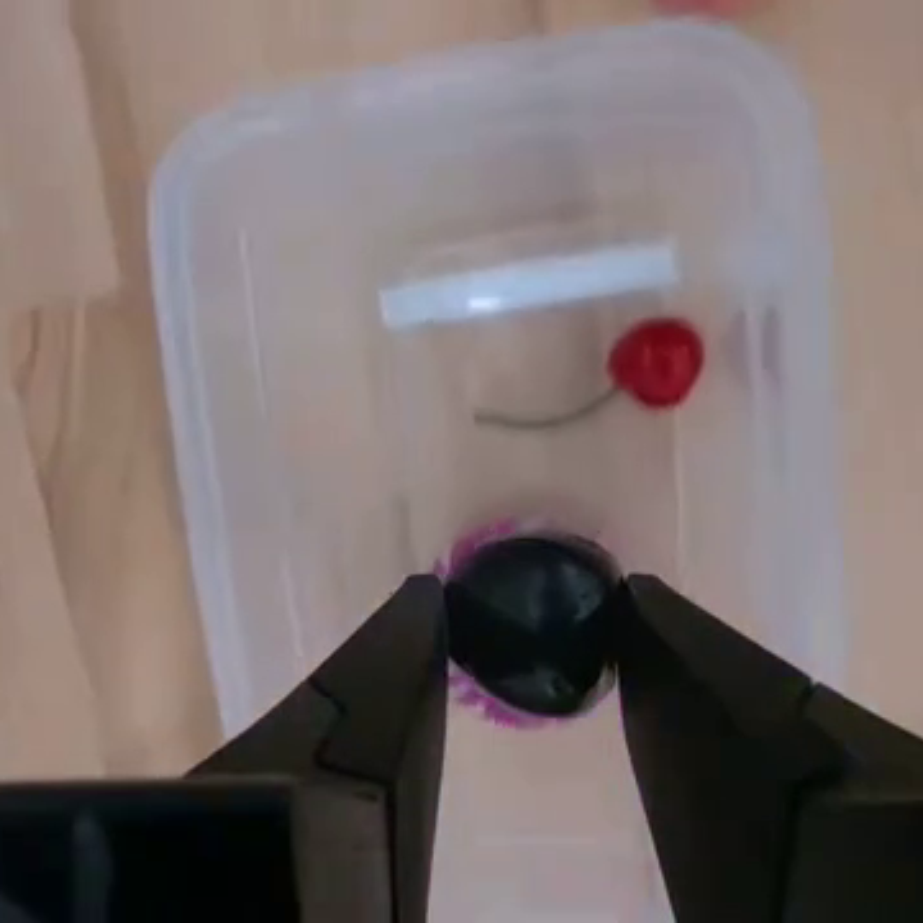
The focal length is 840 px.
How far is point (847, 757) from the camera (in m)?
0.063
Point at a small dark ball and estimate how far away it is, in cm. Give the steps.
Position in the image: (534, 585)
Endpoints: (522, 708), (537, 537)
Size in the image = √((537 − 522)² + (708 − 537)²) = 172 px
True size ≈ 2.2 cm
Depth = focal length × true size ÷ size in the image = 840 × 2.2 ÷ 172 = 10.7 cm
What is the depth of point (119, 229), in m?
0.254
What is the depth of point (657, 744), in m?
0.091
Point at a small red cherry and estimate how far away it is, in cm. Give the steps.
Position in the image: (655, 362)
Endpoints: (634, 395), (683, 320)
Size in the image = √((683 − 634)² + (395 − 320)²) = 90 px
True size ≈ 2.2 cm
Depth = focal length × true size ÷ size in the image = 840 × 2.2 ÷ 90 = 20.5 cm
